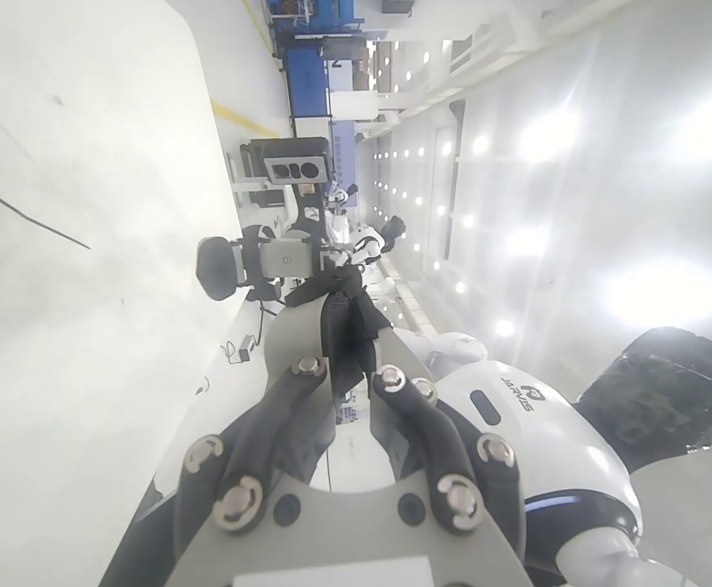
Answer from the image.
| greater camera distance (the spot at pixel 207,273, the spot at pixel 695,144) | The spot at pixel 695,144. |
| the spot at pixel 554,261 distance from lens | 4.21 meters. |
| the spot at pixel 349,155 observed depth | 5.97 meters. |
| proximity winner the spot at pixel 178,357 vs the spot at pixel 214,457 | The spot at pixel 214,457. |
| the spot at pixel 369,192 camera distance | 6.83 meters. |
